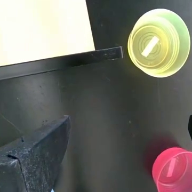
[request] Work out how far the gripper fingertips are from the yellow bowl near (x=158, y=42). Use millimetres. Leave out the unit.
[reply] 277
